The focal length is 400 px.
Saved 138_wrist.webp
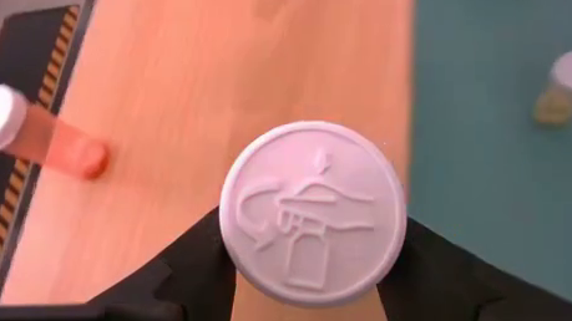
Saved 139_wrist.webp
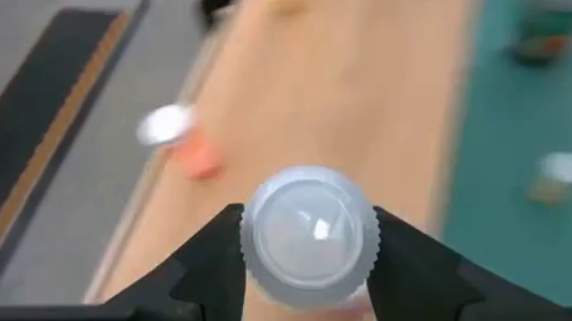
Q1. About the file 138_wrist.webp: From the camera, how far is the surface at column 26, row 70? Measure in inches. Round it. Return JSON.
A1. {"result_in": 70}

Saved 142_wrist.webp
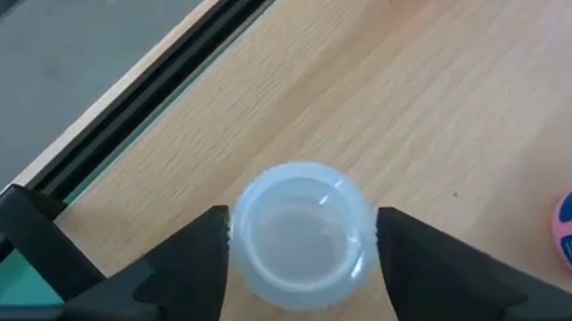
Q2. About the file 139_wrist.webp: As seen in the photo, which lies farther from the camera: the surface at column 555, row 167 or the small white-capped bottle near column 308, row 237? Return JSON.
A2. {"result": "surface at column 555, row 167"}

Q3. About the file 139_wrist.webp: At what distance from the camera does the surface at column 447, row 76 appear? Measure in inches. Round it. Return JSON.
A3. {"result_in": 11}

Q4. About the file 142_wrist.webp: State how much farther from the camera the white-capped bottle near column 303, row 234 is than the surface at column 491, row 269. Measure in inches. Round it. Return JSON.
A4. {"result_in": 2}

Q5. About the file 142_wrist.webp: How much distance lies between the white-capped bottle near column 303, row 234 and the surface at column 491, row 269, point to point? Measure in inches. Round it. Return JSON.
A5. {"result_in": 2}

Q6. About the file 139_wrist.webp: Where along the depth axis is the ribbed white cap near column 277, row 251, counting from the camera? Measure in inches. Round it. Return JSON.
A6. {"result_in": 3}

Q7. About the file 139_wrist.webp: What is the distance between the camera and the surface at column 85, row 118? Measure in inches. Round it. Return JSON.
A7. {"result_in": 66}

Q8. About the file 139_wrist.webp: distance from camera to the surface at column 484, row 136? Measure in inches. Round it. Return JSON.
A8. {"result_in": 16}

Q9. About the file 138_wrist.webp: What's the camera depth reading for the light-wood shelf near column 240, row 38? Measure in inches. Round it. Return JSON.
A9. {"result_in": 8}

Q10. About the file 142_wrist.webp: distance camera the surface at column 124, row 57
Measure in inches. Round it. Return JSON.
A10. {"result_in": 49}

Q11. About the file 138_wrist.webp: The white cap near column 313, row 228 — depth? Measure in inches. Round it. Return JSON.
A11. {"result_in": 3}

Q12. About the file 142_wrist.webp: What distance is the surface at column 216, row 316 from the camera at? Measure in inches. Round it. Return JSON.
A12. {"result_in": 4}

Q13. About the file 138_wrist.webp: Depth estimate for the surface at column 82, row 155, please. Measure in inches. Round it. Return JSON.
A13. {"result_in": 8}

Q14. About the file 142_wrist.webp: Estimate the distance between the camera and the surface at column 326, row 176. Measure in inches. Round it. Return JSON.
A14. {"result_in": 5}

